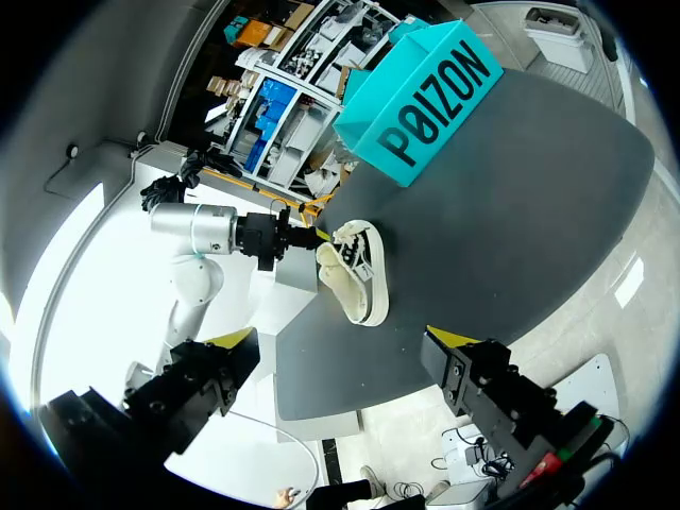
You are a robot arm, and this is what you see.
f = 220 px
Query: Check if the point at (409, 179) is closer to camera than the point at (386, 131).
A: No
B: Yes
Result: A
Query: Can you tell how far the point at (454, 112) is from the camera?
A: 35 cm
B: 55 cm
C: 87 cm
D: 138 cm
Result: A
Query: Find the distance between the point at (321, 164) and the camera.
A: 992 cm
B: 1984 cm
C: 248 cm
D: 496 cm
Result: C
